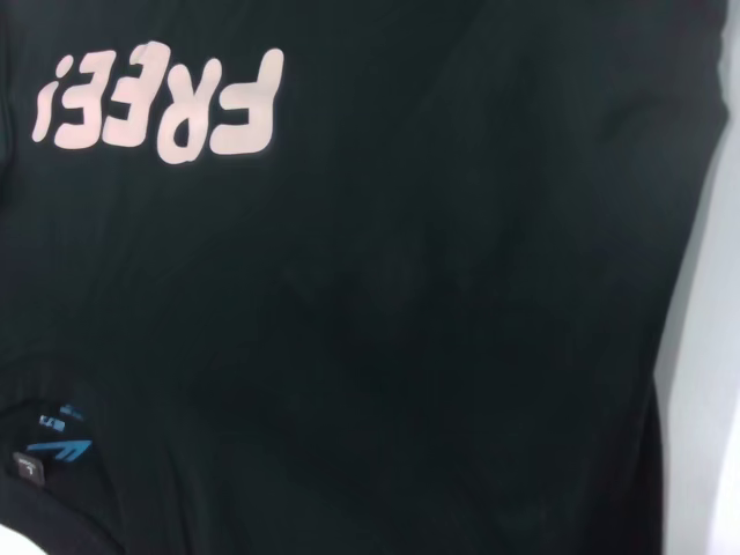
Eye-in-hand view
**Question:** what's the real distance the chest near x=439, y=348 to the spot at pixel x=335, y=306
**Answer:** 4.6 centimeters

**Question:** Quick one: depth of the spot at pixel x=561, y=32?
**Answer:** 23.4 centimeters

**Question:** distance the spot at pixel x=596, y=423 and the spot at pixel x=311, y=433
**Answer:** 10.0 centimeters

